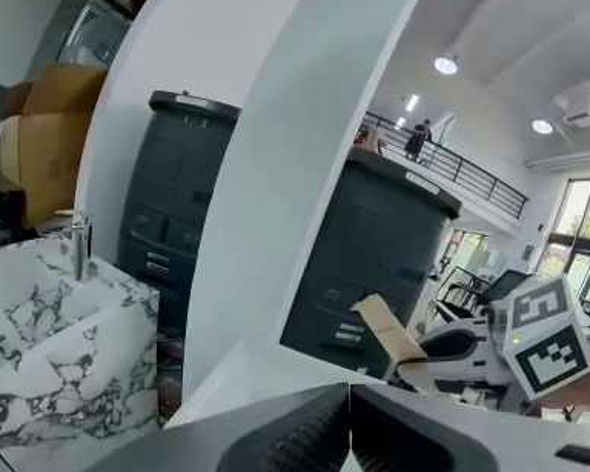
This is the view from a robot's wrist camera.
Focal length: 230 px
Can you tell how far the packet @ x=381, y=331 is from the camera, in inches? 8.5 inches
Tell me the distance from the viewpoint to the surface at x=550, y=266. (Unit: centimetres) 367.1 centimetres
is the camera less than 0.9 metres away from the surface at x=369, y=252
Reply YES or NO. YES
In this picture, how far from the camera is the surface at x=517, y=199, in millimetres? 4922 millimetres
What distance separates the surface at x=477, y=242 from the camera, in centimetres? 537.3 centimetres
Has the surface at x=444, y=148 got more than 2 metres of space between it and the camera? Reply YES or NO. YES
